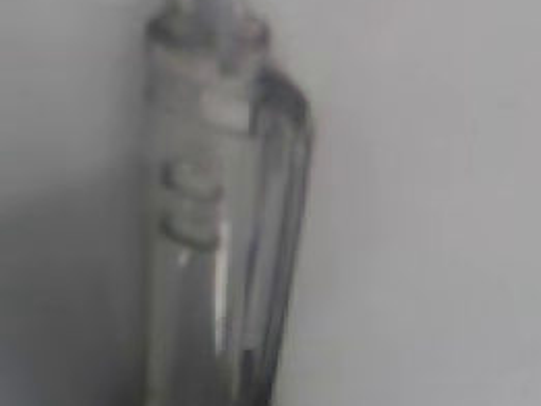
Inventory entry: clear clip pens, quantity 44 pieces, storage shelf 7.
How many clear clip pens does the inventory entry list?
The inventory entry lists 44 pieces.

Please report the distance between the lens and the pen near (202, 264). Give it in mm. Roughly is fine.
94 millimetres.

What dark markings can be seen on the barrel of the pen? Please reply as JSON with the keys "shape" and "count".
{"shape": "curved lines", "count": 2}

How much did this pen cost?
Can't tell from the photo.

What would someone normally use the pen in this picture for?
It is normally used for writing or drawing with ink.

